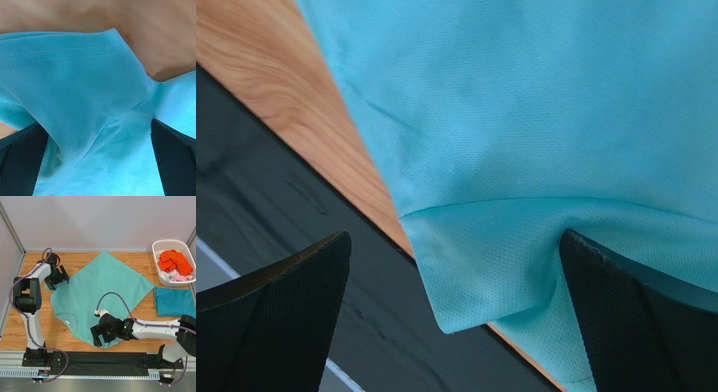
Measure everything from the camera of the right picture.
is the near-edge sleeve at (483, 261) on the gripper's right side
Yes
